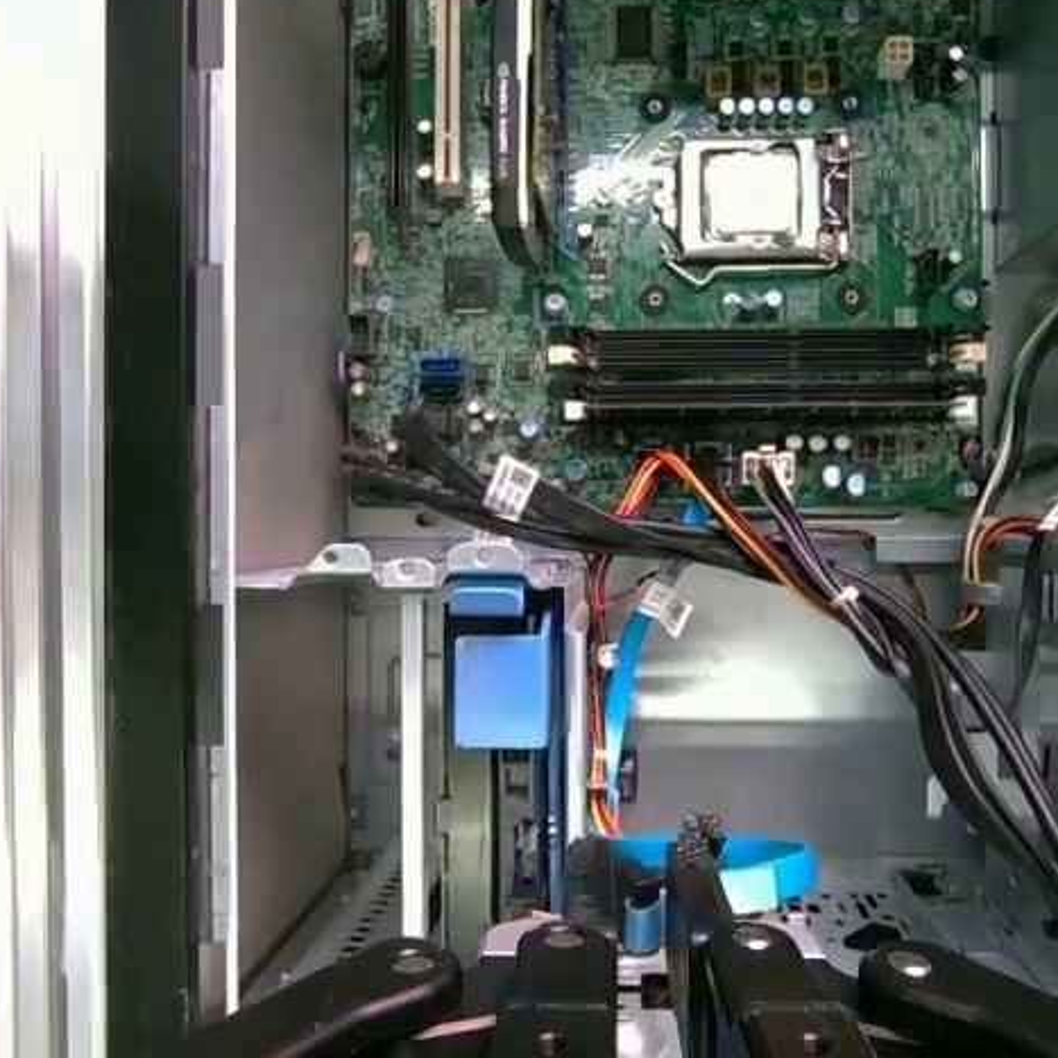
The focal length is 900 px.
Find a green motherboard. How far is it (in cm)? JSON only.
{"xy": [664, 207], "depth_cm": 34.4}
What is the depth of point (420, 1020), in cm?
9.8
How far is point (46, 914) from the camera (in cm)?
37.7
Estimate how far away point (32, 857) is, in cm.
37.9
